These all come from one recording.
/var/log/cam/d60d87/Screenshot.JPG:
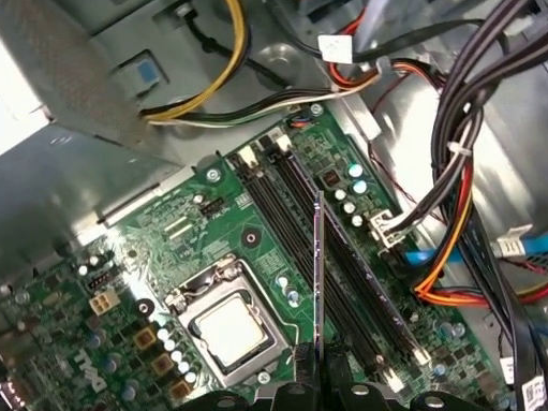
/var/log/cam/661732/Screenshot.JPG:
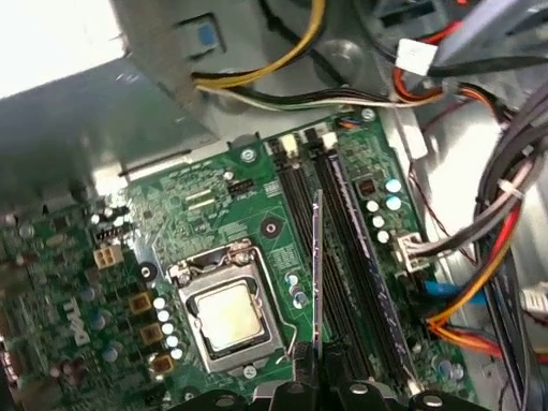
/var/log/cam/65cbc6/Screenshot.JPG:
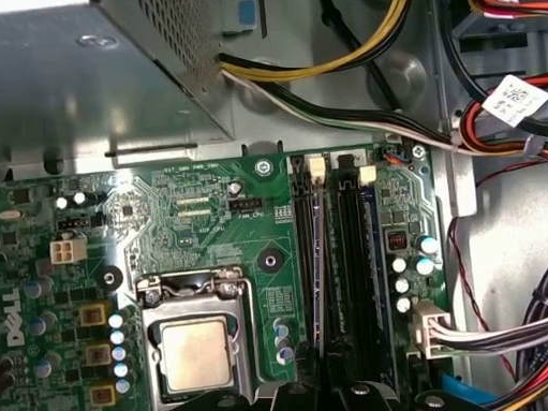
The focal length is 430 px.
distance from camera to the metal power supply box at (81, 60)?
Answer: 7.8 centimetres.
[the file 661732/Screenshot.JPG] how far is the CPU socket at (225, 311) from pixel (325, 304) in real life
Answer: 5.6 centimetres.
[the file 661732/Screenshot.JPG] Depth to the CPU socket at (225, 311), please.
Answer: 23.9 centimetres.
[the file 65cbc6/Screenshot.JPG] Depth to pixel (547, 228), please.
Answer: 21.1 centimetres.
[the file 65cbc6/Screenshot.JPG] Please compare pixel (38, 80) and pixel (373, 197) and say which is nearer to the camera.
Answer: Pixel (38, 80).
